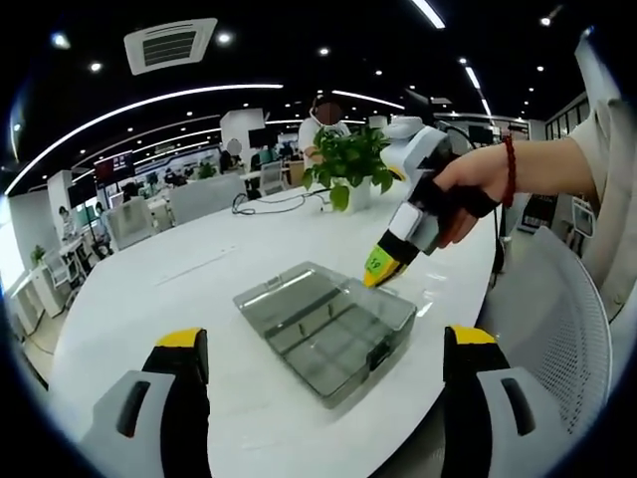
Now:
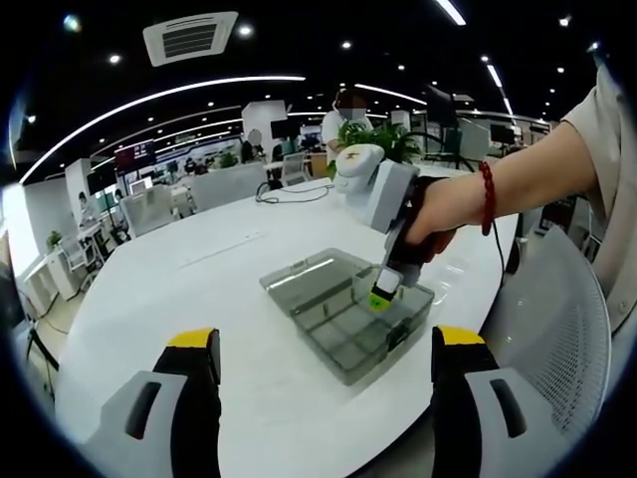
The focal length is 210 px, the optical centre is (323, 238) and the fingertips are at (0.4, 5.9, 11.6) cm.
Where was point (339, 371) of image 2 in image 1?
[318, 397]
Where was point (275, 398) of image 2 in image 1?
[254, 423]
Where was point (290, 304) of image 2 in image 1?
[264, 324]
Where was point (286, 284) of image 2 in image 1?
[260, 302]
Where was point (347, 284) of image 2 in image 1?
[325, 300]
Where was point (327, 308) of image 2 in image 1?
[304, 327]
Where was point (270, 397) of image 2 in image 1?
[249, 423]
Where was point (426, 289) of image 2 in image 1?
[407, 301]
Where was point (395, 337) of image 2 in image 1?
[376, 357]
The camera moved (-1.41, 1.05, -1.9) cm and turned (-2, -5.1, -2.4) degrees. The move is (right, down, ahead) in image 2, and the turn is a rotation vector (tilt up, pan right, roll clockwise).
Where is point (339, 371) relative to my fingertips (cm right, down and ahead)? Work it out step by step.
Same point in image 1: (318, 397)
Lens distortion: too large to triangulate
Depth by eye ≈ 18.4 cm
Right of the camera ≈ 1.6 cm
Down from the camera ≈ 13.8 cm
From the fingertips = (right, down, depth) - fingertips = (1.6, 13.8, 18.4) - (0.4, 5.9, 11.6) = (1.2, 7.9, 6.8) cm
Would closing now pinch that exact spot? no
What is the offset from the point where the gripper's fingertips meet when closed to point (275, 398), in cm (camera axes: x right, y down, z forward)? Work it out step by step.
Same point in image 1: (254, 423)
Lens distortion: too large to triangulate
Depth by eye ≈ 18.2 cm
Right of the camera ≈ -5.5 cm
Down from the camera ≈ 18.1 cm
From the fingertips = (right, down, depth) - fingertips = (-5.5, 18.1, 18.2) - (0.4, 5.9, 11.6) = (-5.9, 12.2, 6.6) cm
Would closing now pinch that exact spot? no
